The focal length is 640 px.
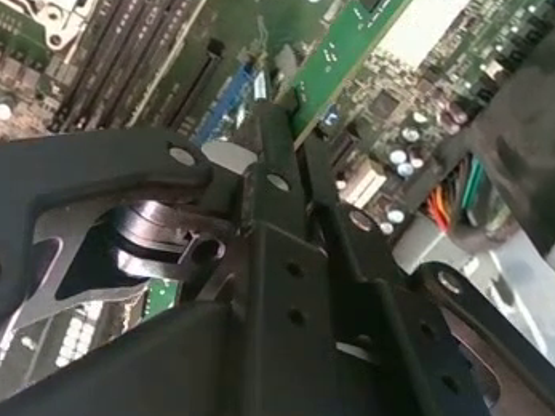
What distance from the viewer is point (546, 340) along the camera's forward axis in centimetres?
24.1

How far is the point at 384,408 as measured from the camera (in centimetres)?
9.0

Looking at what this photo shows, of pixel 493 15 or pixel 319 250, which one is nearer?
pixel 319 250

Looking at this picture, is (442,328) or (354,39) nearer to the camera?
(442,328)

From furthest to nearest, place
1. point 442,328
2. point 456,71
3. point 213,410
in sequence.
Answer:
point 456,71
point 442,328
point 213,410

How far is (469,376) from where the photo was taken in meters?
0.093

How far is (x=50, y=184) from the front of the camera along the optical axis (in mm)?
91

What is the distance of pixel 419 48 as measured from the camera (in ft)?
0.957

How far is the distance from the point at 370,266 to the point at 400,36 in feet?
0.641

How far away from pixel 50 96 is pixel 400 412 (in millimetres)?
272

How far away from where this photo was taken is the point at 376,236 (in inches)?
5.22

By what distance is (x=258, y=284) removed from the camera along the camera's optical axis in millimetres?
89

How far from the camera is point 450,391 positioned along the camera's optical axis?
0.287 feet

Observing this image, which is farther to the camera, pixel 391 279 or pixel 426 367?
pixel 391 279

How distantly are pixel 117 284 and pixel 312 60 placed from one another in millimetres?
86

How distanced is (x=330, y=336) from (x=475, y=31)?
252 mm

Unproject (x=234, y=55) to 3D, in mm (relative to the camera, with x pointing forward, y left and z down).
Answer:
(303, 21, -74)

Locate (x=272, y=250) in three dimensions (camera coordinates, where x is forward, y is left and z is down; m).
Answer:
(0.098, 0.001, 0.006)

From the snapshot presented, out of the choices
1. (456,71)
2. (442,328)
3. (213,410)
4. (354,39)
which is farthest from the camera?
(456,71)

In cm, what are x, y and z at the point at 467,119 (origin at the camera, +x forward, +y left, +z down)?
(31.5, -9.3, -4.4)

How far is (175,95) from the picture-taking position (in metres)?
0.312

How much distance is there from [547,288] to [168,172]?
18.8 centimetres

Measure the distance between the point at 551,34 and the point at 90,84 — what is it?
0.699ft
